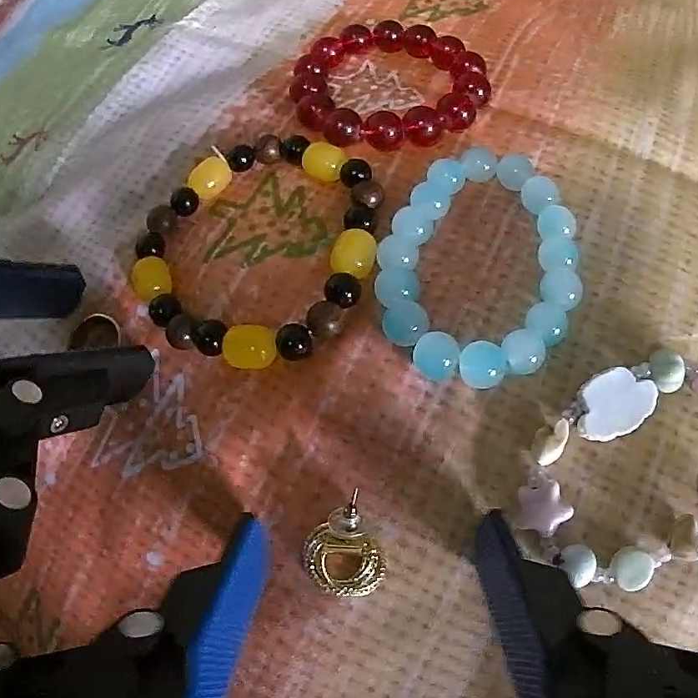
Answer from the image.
[INFO] the gold earring width across: 1.9 centimetres.
[INFO] camera depth of the gold earring: 11.7 centimetres.
